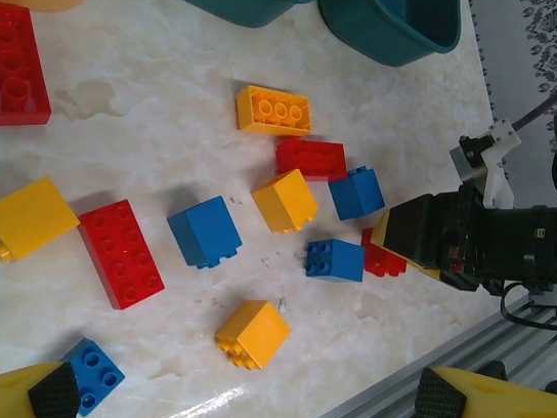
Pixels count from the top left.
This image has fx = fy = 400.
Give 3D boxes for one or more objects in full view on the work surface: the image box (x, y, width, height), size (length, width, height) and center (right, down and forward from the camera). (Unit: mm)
blue toy block: [168, 196, 74, 73], [41, 34, 32], [-54, 18, 283] mm
yellow toy block: [215, 300, 76, 70], [43, 35, 32], [-23, 92, 292] mm
yellow toy block: [252, 170, 66, 64], [43, 34, 32], [3, -5, 334] mm
yellow toy block: [237, 86, 74, 50], [69, 39, 23], [-6, -78, 350] mm

